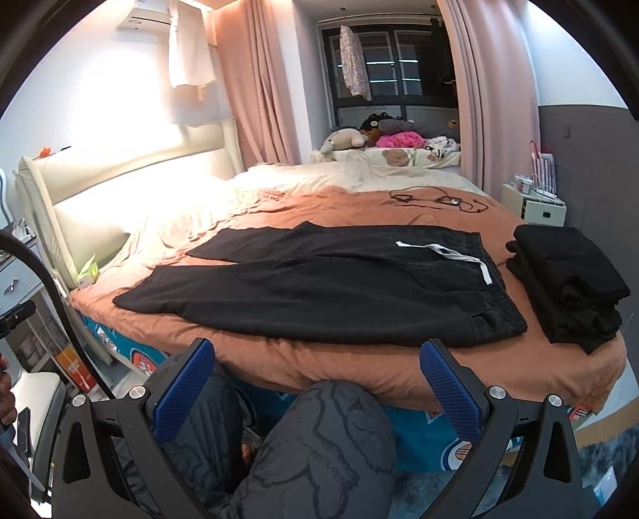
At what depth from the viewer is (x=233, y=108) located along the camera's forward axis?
1.47 metres

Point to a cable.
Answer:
(439, 198)

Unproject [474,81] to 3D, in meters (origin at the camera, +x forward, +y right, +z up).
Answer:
(1.107, 1.093, 1.298)

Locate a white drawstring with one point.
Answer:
[447, 256]

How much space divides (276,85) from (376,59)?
1524mm

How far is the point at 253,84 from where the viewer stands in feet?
4.38

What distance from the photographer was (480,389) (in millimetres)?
68

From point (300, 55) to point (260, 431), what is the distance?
203.0 cm

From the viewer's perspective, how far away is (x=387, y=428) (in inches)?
8.21

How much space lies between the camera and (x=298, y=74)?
1.36 metres

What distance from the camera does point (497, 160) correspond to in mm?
1339

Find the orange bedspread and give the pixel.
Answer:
(352, 208)

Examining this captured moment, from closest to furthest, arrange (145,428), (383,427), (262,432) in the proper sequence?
(145,428) → (383,427) → (262,432)

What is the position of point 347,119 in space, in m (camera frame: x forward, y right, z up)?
(2.375, 0.326, 1.622)

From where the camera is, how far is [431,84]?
1930mm

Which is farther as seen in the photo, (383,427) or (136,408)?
(383,427)

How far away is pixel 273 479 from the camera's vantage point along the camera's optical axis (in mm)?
155

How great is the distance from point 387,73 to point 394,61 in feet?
0.59

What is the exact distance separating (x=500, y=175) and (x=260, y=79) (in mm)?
1826
